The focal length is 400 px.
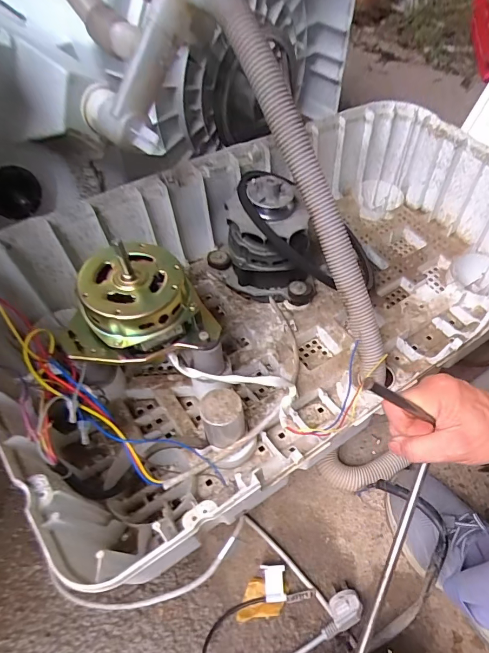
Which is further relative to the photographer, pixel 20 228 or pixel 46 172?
pixel 46 172

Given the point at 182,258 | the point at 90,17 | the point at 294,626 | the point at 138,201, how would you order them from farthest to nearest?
the point at 182,258 > the point at 138,201 > the point at 90,17 > the point at 294,626

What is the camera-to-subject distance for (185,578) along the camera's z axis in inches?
17.93

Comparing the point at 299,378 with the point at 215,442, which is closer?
the point at 215,442

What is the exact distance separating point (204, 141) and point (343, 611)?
0.707m

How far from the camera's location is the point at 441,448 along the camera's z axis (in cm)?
29.0

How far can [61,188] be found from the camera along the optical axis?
62.8 cm

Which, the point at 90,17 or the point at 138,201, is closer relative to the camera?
the point at 90,17

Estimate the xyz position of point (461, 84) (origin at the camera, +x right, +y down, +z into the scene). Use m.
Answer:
(0.628, -0.666, 1.198)

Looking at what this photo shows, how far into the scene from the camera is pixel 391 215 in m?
0.728

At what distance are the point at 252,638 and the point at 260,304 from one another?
1.464 ft

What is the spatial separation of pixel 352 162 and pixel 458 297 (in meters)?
0.325

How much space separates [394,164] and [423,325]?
0.352 meters

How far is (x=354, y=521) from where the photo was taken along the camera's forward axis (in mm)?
485

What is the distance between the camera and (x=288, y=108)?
656 millimetres

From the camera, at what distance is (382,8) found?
1.388m

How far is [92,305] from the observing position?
42.7 centimetres

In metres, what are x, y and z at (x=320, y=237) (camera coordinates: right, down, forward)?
(0.124, -0.129, 0.639)

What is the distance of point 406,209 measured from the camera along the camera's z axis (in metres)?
0.736

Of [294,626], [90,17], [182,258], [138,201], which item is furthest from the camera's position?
[182,258]

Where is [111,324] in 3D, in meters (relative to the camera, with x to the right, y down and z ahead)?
(-0.132, 0.005, 0.436)

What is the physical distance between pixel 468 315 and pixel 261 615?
522 millimetres

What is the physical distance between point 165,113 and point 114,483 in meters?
0.504
